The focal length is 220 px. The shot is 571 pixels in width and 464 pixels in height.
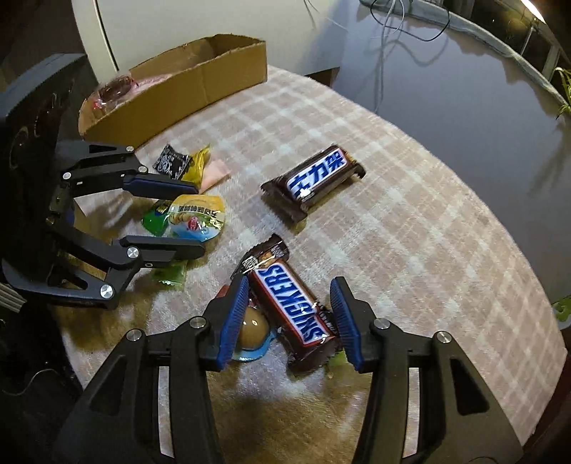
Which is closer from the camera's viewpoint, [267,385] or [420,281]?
[267,385]

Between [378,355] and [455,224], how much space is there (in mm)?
158

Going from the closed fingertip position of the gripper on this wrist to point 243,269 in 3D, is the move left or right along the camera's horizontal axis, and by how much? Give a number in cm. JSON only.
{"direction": "left", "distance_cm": 2.7}

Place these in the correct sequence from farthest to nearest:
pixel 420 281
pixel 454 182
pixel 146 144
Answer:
pixel 146 144 → pixel 454 182 → pixel 420 281

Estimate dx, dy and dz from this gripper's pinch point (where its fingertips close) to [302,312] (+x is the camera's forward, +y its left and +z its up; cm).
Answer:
(-2.1, -0.7, -0.9)

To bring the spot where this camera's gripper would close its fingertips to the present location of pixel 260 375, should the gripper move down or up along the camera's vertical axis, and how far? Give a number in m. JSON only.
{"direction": "down", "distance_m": 0.053}

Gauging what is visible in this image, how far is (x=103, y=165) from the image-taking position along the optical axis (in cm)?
11.3

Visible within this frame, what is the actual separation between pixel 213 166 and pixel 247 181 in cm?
3.7

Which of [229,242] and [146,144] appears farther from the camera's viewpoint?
[146,144]

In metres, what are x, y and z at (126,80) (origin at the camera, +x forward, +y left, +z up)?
(0.182, 0.213, 0.192)

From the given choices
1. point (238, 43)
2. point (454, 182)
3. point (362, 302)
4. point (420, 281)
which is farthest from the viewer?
point (238, 43)

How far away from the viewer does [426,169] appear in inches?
7.27

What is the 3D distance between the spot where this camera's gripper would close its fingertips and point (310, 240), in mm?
37

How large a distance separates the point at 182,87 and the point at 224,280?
212 mm

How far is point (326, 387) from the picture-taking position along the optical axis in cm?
10.4

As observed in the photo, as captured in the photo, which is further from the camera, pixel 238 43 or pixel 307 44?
pixel 307 44

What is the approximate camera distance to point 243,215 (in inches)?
6.34

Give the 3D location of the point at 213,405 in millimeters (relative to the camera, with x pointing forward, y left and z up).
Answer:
(95, 45, -111)

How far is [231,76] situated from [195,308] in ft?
0.85

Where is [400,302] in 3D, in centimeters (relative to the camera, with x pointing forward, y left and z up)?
(12.8, -7.8, -5.3)

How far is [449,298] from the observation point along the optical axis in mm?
126

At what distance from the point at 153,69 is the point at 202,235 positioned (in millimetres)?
343

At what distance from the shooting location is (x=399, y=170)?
0.600 ft

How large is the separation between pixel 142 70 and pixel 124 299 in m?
0.36

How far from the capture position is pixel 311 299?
4.43 inches

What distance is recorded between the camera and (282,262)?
12.5cm

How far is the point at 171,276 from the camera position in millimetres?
131
